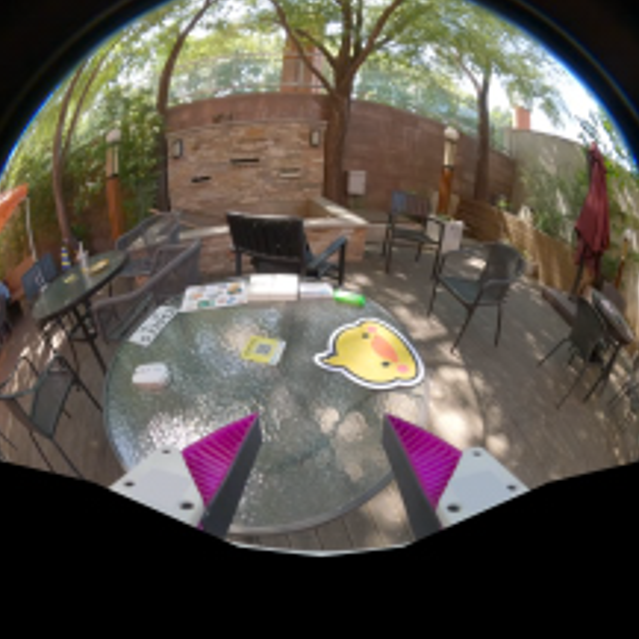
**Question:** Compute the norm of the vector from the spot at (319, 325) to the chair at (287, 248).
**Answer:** Straight line: 69.1 centimeters.

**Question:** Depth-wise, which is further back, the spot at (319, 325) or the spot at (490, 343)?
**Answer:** I'd go with the spot at (490, 343).

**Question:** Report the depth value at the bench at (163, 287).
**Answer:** Estimated at 88.7 centimeters.

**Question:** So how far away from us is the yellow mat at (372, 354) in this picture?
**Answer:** Approximately 58.7 centimeters.

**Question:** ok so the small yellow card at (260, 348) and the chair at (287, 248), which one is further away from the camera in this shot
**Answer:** The farther one is the chair.

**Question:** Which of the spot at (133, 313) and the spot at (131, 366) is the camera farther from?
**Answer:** the spot at (133, 313)

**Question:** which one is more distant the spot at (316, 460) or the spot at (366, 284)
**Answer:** I'd go with the spot at (366, 284).

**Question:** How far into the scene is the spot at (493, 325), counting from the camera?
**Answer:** Roughly 198.2 centimeters.

